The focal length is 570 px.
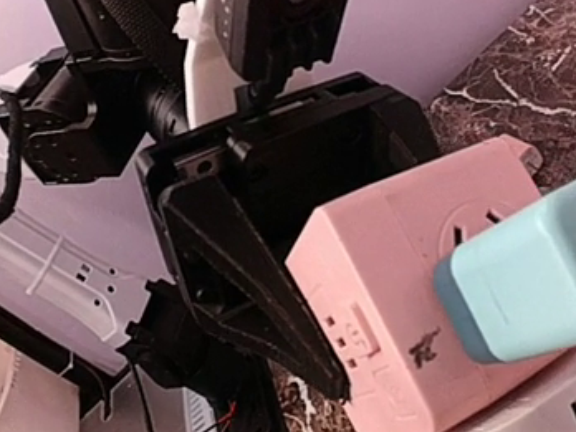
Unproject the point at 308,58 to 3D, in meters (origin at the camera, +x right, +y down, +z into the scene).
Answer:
(0.006, -0.050, 0.174)

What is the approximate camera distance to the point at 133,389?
759 millimetres

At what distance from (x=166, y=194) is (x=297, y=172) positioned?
0.052 meters

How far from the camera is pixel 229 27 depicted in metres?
0.161

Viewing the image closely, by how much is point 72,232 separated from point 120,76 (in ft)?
1.538

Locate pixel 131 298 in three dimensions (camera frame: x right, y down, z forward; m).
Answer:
(-0.146, 0.076, 0.512)

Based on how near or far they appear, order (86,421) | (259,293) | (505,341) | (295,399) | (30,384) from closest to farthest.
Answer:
(505,341) < (259,293) < (295,399) < (30,384) < (86,421)

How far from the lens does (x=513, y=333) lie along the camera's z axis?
0.098 m

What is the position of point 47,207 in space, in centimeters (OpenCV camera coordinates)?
(-30.0, -1.0, 66.4)

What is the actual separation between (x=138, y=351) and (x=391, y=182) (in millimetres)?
436

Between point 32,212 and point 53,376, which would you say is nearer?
point 32,212

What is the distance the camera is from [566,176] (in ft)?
1.471

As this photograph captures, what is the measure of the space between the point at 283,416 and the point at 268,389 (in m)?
0.044

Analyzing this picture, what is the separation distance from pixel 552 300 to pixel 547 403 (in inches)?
1.36

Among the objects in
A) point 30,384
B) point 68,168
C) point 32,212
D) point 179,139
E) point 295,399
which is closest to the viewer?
point 179,139

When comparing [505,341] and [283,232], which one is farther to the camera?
[283,232]

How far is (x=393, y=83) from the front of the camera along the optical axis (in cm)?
70.5

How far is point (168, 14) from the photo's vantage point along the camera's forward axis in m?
0.227

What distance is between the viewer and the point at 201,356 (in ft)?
1.782

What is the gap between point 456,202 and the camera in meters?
0.134

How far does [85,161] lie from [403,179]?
20.1 cm

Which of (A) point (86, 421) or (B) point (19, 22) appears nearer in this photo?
(B) point (19, 22)

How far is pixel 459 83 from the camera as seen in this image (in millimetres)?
660
